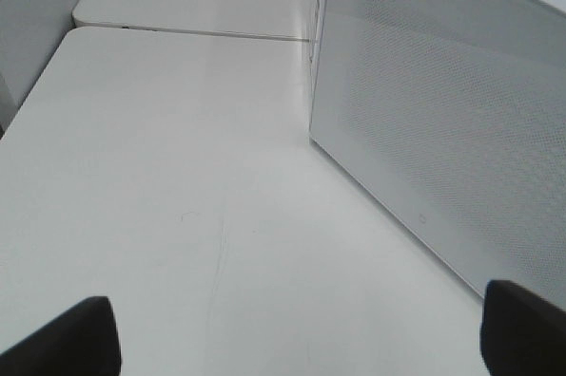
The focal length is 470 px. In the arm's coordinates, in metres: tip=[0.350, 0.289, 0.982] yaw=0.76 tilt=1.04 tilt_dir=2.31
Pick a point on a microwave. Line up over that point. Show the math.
Microwave: at (476, 142)
Spot straight below the gripper: below the image
Error right in the image ≈ 0.138 m
Error up in the image ≈ 0.207 m
Image right, in the arm's axes = (cos(yaw), sin(yaw)) = (cos(0.76), sin(0.76)) = (0.725, 0.689)
Image up, in the arm's axes = (-sin(yaw), cos(yaw)) = (-0.689, 0.725)
Move = error right * image right + error up * image up = 0.138 * (0.725, 0.689) + 0.207 * (-0.689, 0.725) = (-0.043, 0.245) m
Goal = tip + move = (0.350, 0.289) + (-0.043, 0.245) = (0.307, 0.534) m
Distance to move = sqrt((-0.043)^2 + 0.245^2) = 0.249 m
Lined up already (within 0.02 m)? 0.249 >= 0.02, so no
